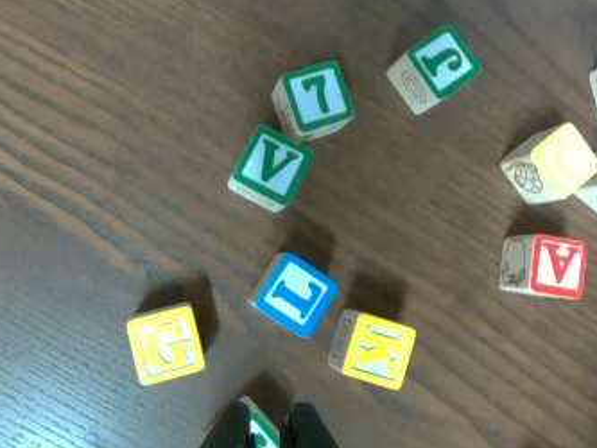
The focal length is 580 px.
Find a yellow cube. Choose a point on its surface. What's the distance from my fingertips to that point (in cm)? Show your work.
Where the fingertips would meet: pixel (256, 436), depth ≈ 9.5 cm
Yellow cube: pixel (160, 328), depth ≈ 26.2 cm
Forward = object depth - fingertip depth = 26.2 - 9.5 = 16.7 cm
Right of the fingertips ≈ -4.5 cm
Down from the fingertips ≈ 1.1 cm
Distance = √(forward² + right² + down²) = √(16.7² + (-4.5)² + 1.1²) = 17.3 cm
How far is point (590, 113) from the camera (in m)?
0.332
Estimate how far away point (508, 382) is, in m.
0.314
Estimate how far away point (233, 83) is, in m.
0.305
